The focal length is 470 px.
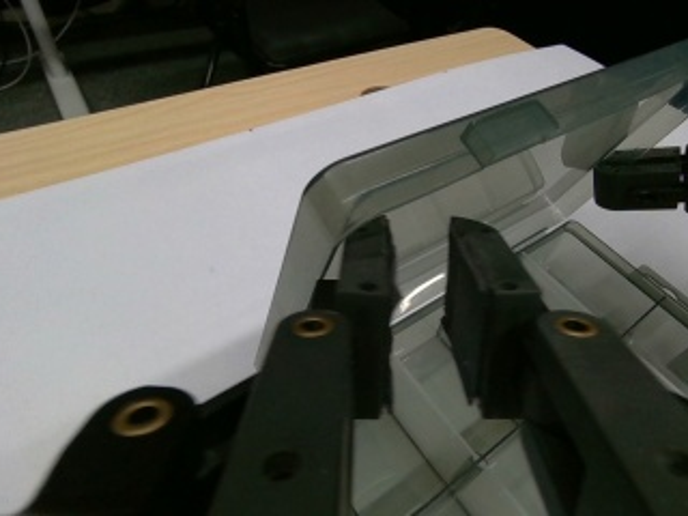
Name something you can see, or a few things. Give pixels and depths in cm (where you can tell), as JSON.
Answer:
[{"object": "box", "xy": [575, 274], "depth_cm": 24.8}, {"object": "lid", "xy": [491, 183]}]

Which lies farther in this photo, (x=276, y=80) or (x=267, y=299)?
(x=276, y=80)

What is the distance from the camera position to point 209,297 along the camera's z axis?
259 mm

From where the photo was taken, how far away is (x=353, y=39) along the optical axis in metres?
0.982

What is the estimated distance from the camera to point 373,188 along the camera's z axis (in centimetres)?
8.6

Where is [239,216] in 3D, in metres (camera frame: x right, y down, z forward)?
(-0.064, -0.026, 0.299)

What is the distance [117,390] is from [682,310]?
0.279 metres

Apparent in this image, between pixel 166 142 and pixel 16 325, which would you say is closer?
pixel 16 325

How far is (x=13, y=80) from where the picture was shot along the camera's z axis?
4.638 ft

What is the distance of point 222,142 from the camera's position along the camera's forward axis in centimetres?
34.5

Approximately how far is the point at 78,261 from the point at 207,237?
6.8 centimetres

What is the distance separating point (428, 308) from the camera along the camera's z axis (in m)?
0.221

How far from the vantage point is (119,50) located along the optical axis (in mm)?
1589

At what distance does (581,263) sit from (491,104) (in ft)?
0.713

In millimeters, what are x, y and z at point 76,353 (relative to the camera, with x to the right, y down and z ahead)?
(-127, 46, 234)

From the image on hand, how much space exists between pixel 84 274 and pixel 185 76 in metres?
1.441

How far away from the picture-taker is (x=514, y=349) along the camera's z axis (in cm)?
6.9

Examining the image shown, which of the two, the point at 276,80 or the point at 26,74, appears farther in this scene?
the point at 26,74
